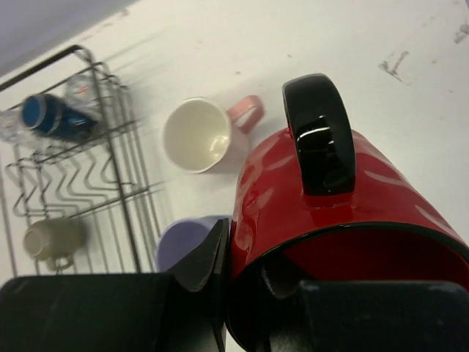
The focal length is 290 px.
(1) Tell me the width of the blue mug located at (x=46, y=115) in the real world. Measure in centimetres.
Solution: About 5.3 cm
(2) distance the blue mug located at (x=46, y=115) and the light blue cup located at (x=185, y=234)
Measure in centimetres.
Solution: About 27.1 cm
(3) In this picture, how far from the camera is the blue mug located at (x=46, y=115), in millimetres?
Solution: About 385 mm
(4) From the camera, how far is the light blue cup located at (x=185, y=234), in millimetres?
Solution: About 284 mm
